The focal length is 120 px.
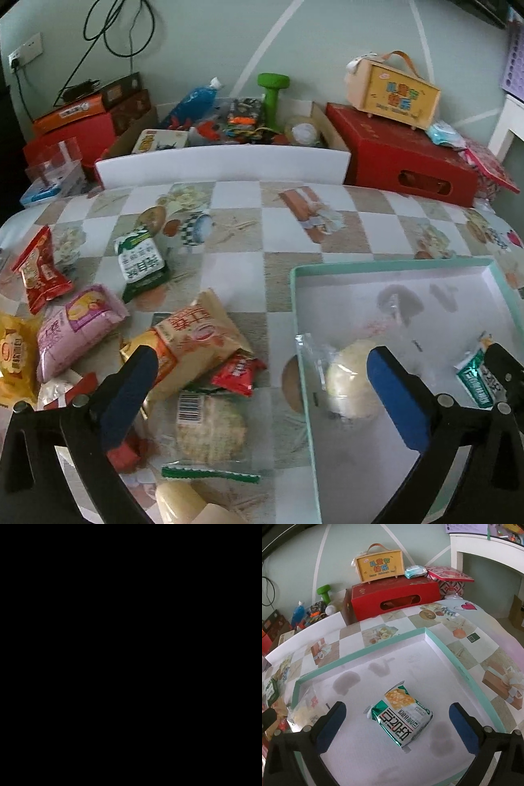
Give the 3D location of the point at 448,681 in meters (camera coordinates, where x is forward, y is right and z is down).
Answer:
(0.176, 0.085, 0.040)

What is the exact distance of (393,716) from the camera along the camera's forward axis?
131mm

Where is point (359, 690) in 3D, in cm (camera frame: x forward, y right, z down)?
(19.5, -5.6, 5.8)

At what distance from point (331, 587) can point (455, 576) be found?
1.930 feet

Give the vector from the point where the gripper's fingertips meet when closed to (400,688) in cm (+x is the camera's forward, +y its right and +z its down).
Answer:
(2.7, 0.4, -0.6)

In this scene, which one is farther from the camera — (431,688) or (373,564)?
(373,564)

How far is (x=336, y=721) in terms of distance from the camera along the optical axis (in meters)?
0.08

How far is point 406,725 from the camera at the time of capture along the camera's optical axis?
0.12 metres

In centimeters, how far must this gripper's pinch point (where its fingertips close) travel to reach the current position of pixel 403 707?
1.8

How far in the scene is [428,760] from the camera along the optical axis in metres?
0.11

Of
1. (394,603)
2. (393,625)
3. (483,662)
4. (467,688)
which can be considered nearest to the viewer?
(467,688)

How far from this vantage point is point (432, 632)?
0.22m

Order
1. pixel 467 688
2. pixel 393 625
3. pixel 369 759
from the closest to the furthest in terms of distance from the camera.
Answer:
pixel 369 759, pixel 467 688, pixel 393 625

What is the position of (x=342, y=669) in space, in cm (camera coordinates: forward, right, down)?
(22.5, -9.8, 2.6)

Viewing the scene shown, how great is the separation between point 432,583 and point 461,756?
511 millimetres

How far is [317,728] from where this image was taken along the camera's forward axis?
0.06 meters

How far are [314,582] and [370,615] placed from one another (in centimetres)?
41.1

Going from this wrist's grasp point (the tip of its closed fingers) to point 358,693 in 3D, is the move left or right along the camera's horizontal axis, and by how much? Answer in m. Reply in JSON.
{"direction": "left", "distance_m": 0.062}

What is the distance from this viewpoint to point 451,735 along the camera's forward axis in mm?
123

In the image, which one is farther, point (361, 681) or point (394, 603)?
point (394, 603)

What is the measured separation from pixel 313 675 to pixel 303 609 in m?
0.49

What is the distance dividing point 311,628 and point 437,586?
1.564ft

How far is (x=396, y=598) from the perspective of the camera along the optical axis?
0.41m

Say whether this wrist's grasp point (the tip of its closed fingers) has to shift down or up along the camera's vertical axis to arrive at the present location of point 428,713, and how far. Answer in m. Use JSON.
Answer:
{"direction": "down", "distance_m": 0.019}

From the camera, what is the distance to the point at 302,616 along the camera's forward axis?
497mm
